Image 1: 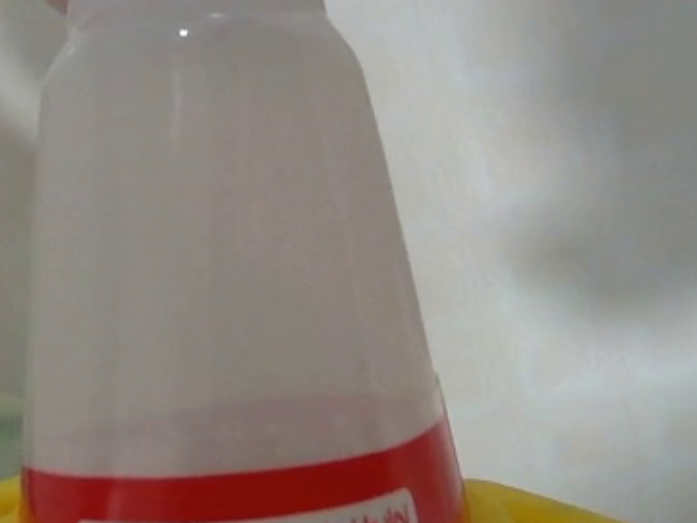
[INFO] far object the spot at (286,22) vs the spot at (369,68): The spot at (369,68)
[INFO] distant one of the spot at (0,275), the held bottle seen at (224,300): The spot at (0,275)
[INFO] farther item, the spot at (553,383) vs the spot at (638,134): The spot at (553,383)
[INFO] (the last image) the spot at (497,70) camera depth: 29 cm
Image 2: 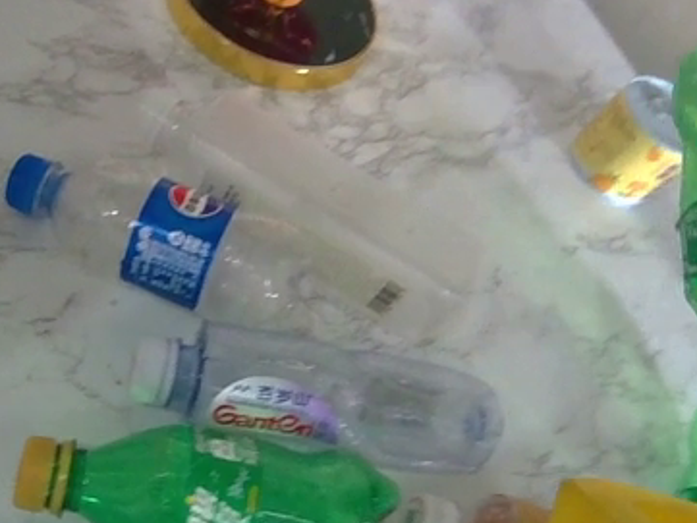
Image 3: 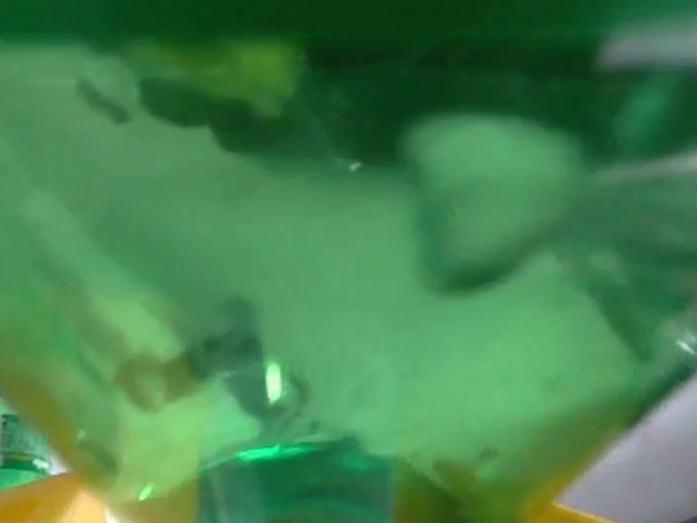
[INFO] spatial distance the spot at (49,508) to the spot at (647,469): 60 cm
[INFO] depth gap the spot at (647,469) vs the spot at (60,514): 53 cm
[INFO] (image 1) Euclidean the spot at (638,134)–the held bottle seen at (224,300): 26 cm
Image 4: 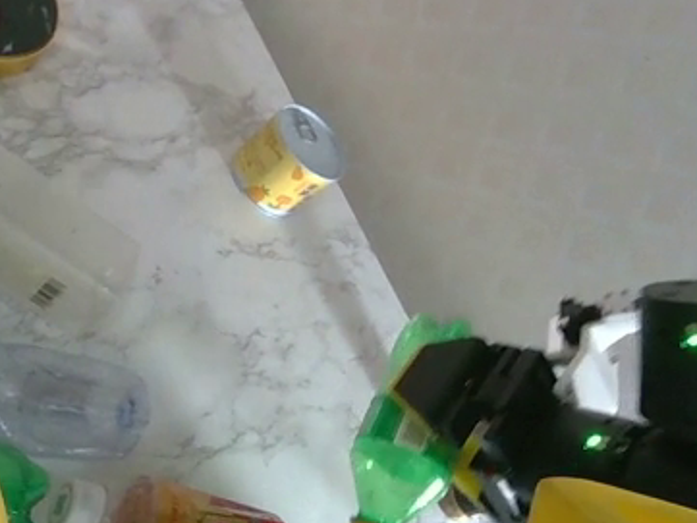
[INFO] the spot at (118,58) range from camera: 60 cm
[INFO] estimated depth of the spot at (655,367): 34 cm
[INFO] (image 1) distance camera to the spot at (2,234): 35 cm
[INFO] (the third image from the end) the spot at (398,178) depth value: 52 cm
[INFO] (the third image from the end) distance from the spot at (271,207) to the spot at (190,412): 12 cm
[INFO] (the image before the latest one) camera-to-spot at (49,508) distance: 8 cm
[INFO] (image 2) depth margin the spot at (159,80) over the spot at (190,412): 14 cm
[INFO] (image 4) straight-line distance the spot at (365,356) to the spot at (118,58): 32 cm
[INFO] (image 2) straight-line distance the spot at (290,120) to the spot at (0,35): 19 cm
